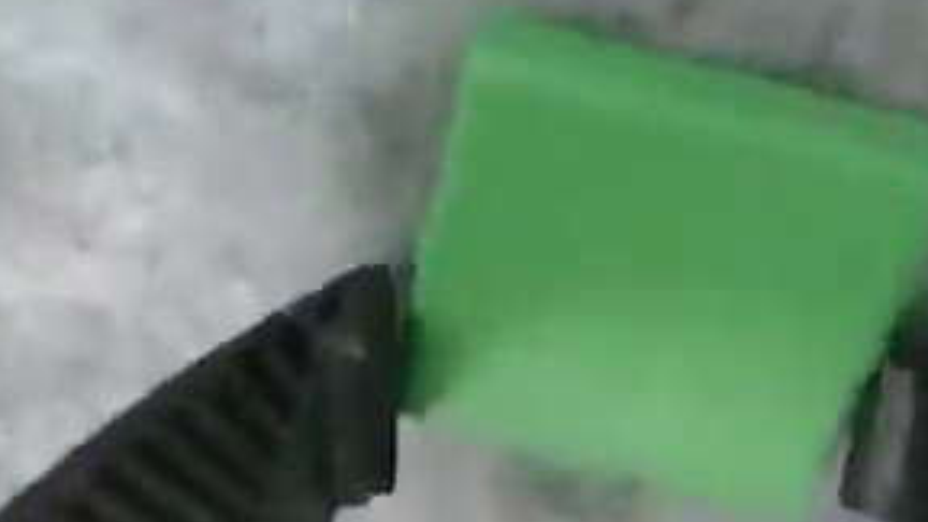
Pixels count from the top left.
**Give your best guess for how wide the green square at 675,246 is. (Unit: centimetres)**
about 3.6 cm

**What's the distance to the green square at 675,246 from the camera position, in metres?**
about 0.109 m

